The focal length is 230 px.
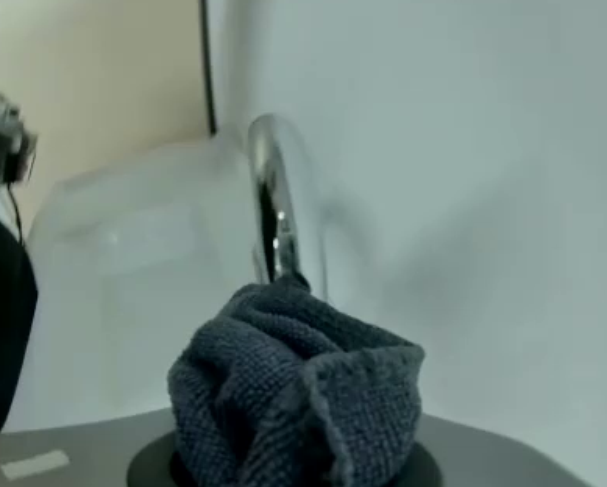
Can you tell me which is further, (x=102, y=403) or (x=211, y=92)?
(x=211, y=92)

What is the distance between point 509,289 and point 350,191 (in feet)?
0.496

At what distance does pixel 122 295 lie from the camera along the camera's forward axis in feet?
1.347

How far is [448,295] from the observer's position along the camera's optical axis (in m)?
0.133

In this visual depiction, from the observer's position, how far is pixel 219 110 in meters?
0.707

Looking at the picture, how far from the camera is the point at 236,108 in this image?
52.3 cm

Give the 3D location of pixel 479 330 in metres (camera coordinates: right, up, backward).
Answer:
(0.104, -0.048, -0.113)

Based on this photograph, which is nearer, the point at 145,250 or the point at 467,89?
the point at 467,89

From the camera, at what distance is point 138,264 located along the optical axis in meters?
0.458

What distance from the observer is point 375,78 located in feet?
0.505

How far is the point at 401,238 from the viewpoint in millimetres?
165

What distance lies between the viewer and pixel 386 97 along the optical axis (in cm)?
15.0

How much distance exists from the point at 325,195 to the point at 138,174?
51.0 cm

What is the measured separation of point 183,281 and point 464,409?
0.493 meters

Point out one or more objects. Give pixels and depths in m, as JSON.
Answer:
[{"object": "cloth", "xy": [294, 417], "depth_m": 0.049}]

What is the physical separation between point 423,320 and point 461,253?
60 mm

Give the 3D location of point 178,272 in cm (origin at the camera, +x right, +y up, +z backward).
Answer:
(-26.7, -5.7, -46.2)

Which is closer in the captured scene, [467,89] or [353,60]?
[467,89]
